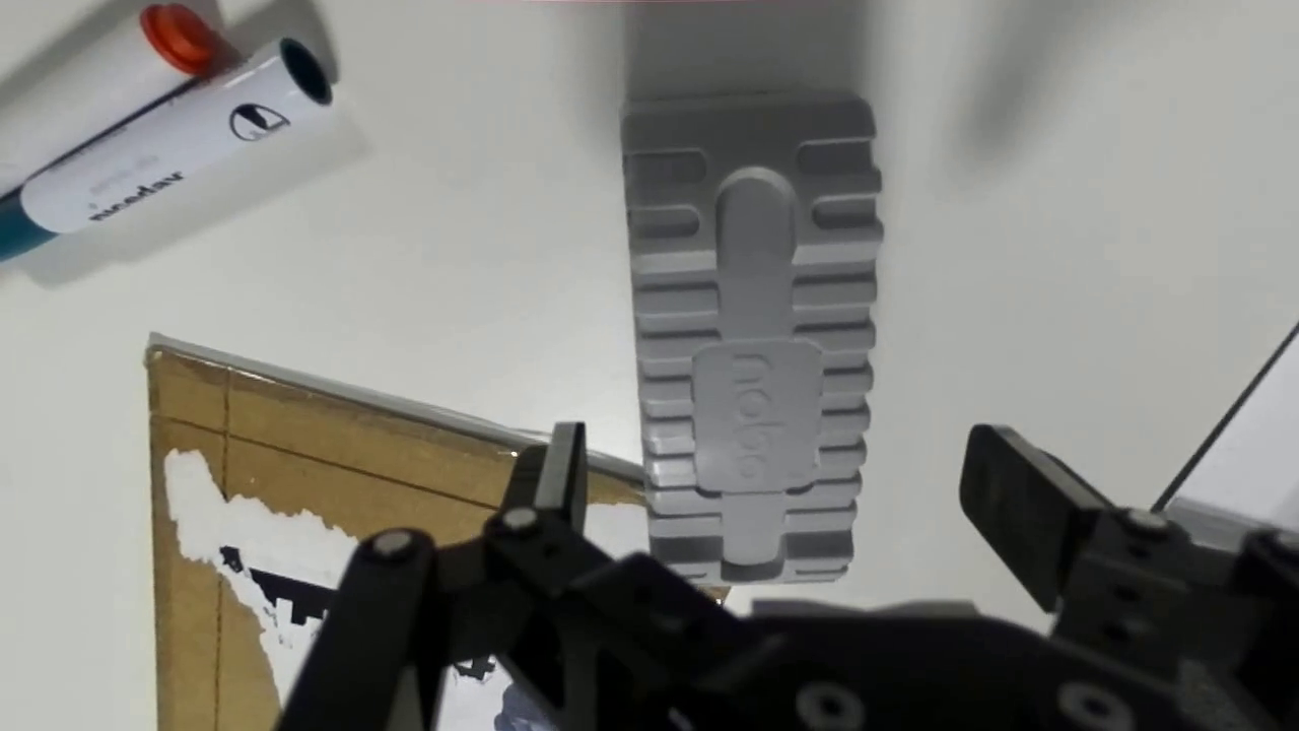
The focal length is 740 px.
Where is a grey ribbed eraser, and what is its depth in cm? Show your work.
Position in the image: (755, 231)
Opposite edges: (636, 347), (874, 333)
Size in pixels = sqrt((874 - 636)^2 + (347 - 333)^2) = 238 px
True size: about 5.2 cm
Distance = focal length * true size / size in pixels = 740 * 5.2 / 238 = 16.2 cm
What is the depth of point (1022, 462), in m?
0.142
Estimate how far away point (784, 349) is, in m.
0.162
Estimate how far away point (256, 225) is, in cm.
20.8
